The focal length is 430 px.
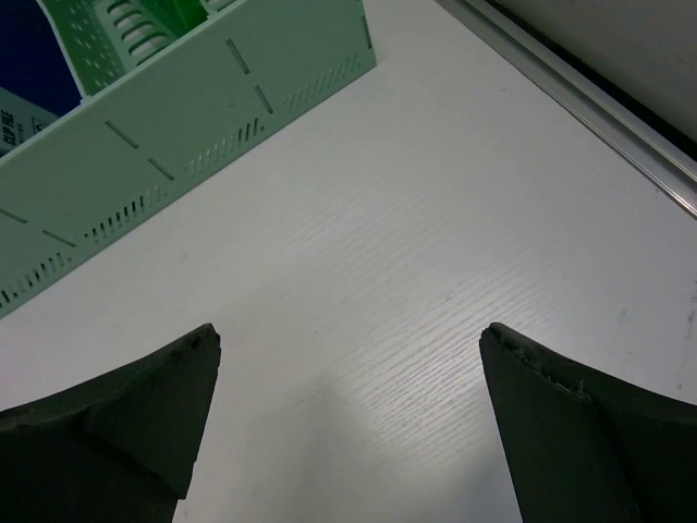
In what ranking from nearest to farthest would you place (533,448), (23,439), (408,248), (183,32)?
(23,439) → (533,448) → (408,248) → (183,32)

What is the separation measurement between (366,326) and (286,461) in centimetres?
8.0

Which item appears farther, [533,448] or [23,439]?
[533,448]

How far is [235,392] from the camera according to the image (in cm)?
23.5

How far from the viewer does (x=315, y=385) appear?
8.93 inches

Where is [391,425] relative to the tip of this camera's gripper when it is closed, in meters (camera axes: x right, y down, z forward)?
(0.023, 0.056, 0.063)

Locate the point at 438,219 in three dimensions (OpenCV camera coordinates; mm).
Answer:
(51, -27, 245)

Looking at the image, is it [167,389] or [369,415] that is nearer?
[167,389]

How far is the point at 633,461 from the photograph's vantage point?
6.7 cm

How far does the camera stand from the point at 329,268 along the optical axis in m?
0.250

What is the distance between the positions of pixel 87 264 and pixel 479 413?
26.5cm

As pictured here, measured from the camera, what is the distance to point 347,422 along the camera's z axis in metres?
0.217

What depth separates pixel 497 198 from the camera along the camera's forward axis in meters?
0.241

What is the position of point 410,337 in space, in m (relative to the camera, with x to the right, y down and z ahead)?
(0.032, 0.037, 0.225)

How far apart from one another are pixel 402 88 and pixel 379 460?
0.230 m

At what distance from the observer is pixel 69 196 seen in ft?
0.814

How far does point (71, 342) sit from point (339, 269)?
17.9 cm

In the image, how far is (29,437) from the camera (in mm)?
61

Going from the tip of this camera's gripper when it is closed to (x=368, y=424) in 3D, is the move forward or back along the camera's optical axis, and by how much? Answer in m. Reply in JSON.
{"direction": "forward", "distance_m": 0.065}

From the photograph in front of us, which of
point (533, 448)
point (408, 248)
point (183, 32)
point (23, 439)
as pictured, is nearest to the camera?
point (23, 439)

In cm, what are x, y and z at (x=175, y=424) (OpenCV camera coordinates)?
(-4.5, 4.1, 11.0)

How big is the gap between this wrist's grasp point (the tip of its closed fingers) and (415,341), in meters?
0.084

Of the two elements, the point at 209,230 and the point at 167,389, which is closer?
the point at 167,389

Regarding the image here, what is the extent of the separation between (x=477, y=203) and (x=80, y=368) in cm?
26.1

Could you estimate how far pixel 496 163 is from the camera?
9.83 inches

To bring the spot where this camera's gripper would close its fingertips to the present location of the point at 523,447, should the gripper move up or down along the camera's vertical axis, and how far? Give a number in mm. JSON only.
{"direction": "down", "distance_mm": 24}

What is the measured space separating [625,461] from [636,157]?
0.221 meters
